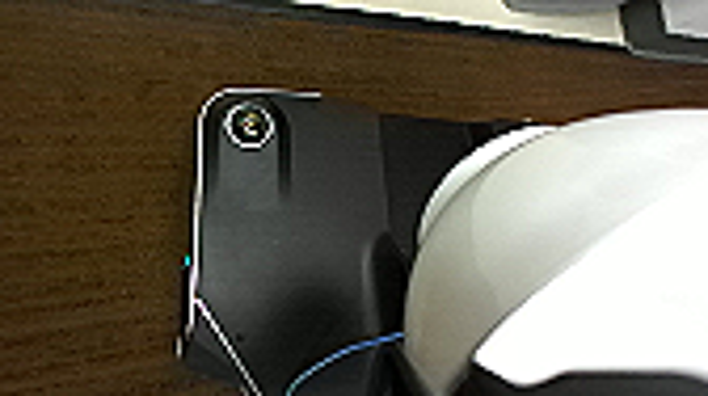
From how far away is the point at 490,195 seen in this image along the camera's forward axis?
138 mm

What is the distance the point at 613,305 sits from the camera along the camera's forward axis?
95mm

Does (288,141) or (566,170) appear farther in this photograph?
(288,141)

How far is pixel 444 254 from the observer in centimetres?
13.9

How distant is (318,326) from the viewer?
1.357 ft

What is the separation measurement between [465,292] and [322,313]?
0.319m

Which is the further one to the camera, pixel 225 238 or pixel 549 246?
pixel 225 238

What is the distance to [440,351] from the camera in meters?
0.125

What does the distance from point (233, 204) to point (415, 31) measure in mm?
670

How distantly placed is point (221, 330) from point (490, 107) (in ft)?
2.378

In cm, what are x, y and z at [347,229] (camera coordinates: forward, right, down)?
(45.9, -0.7, 3.8)

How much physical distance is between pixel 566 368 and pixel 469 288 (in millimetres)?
36

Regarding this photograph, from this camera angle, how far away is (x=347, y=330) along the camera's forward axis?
422mm

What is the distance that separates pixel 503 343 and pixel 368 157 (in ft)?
1.331

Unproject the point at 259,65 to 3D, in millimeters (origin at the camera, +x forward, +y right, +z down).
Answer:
(628, -155, -219)

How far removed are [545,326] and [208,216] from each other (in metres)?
0.379

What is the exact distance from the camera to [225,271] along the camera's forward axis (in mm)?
405

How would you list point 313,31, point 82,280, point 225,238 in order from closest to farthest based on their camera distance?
1. point 225,238
2. point 82,280
3. point 313,31

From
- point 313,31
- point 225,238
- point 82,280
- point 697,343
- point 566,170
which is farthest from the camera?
point 313,31

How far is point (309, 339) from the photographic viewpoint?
1.338 ft

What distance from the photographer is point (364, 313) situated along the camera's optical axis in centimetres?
43.3

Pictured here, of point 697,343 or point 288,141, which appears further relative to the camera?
point 288,141

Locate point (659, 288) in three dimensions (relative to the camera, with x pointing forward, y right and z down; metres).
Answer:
(0.095, 0.076, 0.023)
